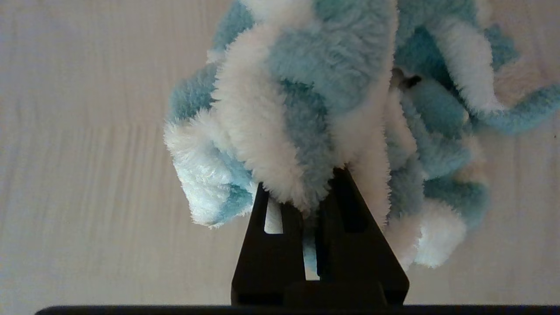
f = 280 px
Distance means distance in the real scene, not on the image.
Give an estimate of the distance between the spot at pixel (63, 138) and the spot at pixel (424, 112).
Approximately 0.322m.

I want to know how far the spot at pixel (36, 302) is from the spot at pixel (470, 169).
Approximately 0.384m.

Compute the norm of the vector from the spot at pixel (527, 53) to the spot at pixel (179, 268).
Approximately 0.312m.

